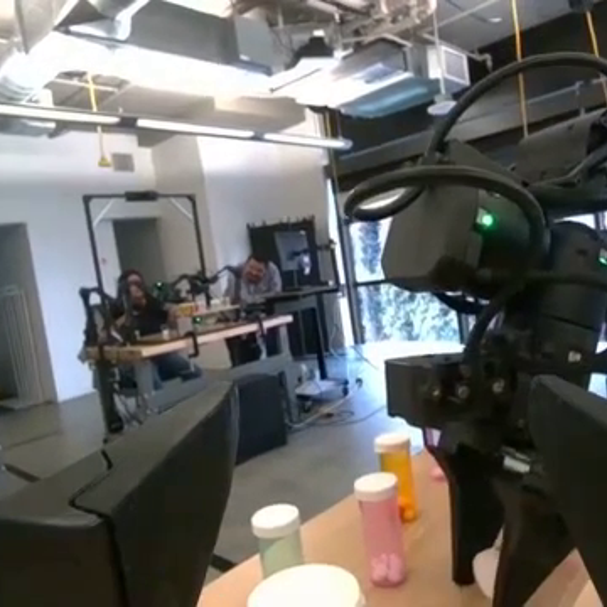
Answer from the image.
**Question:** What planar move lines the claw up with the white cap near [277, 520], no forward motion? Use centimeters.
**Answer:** 4.1 centimetres to the left; 15.8 centimetres down

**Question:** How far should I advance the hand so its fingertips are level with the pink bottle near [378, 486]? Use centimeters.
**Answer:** 18.0 centimetres

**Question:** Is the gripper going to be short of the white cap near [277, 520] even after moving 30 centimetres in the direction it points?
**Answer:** No

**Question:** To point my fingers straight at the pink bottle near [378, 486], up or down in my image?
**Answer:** Down

